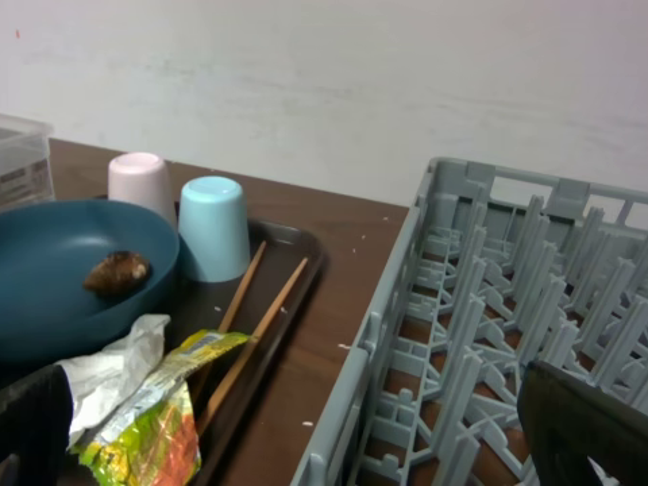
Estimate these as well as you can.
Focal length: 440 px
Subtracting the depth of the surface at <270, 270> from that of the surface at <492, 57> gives 8.0 cm.
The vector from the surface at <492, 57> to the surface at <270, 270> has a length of 35.7 cm.
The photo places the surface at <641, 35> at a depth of 47.7 cm.
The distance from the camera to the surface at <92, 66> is 65.2 cm.
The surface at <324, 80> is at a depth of 57.6 cm.
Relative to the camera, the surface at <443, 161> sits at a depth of 49.5 cm.
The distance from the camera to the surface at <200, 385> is 29.4 cm.
